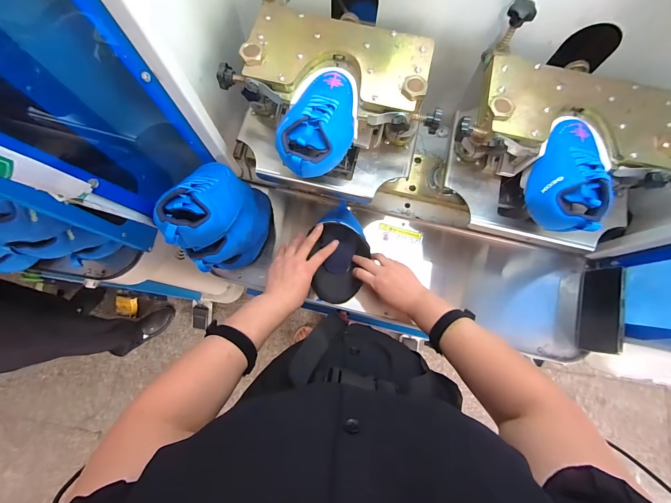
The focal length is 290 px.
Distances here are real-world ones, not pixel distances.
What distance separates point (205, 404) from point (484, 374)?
33.7cm

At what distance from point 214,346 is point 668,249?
747mm

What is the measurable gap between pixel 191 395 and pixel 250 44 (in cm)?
48.9

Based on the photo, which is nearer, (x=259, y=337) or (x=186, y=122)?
(x=259, y=337)

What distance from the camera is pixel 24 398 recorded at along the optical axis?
1.382 meters

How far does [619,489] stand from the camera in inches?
8.38

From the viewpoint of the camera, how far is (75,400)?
1326mm

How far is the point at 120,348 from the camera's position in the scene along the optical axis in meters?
1.182

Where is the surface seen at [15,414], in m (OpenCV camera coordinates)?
(-1.405, 0.717, 1.289)

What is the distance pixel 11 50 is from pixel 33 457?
1795 mm

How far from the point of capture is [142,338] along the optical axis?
1.329 m

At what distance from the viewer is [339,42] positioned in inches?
18.22

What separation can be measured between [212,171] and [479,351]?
48.2cm

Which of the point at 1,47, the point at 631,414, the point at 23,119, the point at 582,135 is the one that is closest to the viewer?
the point at 1,47

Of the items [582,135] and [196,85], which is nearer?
[582,135]

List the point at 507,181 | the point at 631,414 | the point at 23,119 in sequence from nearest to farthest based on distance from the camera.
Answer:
1. the point at 507,181
2. the point at 23,119
3. the point at 631,414

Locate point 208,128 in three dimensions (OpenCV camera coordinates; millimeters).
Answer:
(-217, -210, 501)

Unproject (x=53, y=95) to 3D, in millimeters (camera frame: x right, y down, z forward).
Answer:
(-379, -210, 395)

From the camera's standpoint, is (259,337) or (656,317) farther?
(656,317)

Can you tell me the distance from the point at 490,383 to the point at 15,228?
0.672 meters

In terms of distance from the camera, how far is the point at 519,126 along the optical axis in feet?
1.428

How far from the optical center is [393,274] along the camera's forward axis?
539 mm

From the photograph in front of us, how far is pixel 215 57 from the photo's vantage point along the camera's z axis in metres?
0.513
